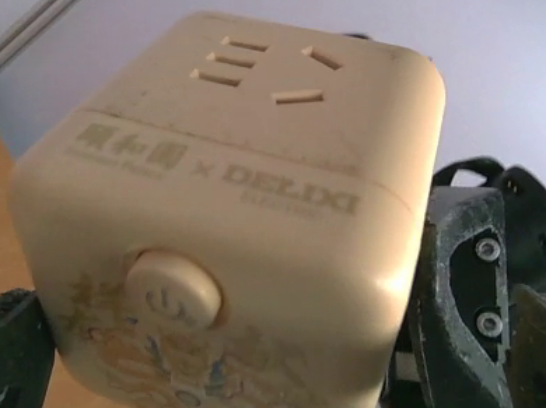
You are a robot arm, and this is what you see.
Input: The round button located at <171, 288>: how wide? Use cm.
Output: Roughly 1.3 centimetres.
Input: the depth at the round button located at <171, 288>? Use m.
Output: It's 0.074 metres away.
